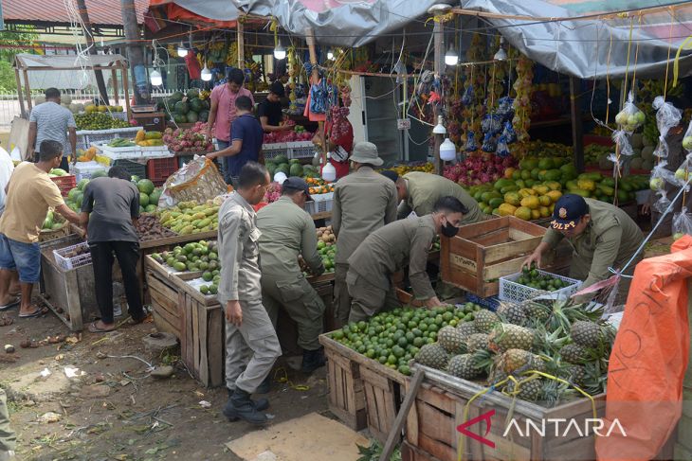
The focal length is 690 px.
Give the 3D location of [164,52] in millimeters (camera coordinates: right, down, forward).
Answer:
(-5689, -5585, 21750)

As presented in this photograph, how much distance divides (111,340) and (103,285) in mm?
611

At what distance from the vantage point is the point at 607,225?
5.42m

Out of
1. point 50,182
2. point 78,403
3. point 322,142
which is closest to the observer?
point 78,403

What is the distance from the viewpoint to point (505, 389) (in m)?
3.87

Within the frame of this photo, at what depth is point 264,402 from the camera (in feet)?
19.5

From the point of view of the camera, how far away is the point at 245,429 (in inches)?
223

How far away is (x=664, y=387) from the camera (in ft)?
11.3

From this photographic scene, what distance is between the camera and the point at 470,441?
13.1 ft

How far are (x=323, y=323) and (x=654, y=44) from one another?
391cm

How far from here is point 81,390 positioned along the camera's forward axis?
21.4 feet

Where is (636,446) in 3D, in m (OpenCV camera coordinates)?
(1.46, 1.08, 3.48)

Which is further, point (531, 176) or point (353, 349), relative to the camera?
point (531, 176)

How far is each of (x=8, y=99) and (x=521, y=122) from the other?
2504 cm

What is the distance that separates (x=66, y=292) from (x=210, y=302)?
8.30 feet

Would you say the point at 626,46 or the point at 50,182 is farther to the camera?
the point at 50,182

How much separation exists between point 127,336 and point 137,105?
8475mm

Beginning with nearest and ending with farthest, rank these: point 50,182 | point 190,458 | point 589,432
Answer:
point 589,432
point 190,458
point 50,182

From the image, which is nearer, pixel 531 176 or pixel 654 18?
pixel 654 18

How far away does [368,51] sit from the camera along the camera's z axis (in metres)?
10.3

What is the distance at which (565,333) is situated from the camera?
4387 mm

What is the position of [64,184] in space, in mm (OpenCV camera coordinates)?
(-4392, -726, 10844)

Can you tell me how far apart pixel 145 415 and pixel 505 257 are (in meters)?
3.43
